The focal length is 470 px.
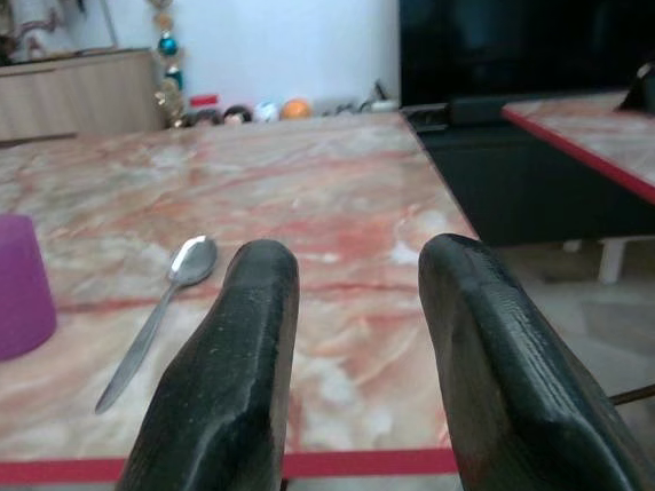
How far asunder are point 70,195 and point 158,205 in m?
0.170

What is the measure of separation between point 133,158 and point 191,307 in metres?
0.552

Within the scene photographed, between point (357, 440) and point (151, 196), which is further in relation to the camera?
point (151, 196)

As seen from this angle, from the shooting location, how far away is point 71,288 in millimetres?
380

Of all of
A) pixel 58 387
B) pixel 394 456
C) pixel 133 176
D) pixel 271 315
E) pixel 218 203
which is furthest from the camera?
pixel 133 176

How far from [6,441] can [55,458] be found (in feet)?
0.116

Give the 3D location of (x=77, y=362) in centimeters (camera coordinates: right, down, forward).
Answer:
(-15.8, 7.4, 29.1)

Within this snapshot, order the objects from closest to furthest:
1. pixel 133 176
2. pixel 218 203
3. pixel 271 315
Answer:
pixel 271 315 → pixel 218 203 → pixel 133 176

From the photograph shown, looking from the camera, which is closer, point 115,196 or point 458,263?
point 458,263

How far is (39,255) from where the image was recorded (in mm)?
311

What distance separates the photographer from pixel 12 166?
0.833 metres

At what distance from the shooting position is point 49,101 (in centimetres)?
112.8

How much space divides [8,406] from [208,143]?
64.5 cm

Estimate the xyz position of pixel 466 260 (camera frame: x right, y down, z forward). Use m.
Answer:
(0.026, 0.003, 0.087)

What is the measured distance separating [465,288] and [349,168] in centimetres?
55.2

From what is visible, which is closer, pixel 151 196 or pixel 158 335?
pixel 158 335

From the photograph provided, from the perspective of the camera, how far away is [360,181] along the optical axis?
56.3 centimetres

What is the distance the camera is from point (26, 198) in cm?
63.8

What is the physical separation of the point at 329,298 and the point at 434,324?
0.239 metres

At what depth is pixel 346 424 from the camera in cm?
22.9

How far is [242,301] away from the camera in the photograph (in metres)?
0.073

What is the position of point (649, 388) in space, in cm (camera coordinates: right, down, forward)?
(65.7, 29.2, 93.6)

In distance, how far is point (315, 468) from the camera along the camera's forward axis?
0.712 feet
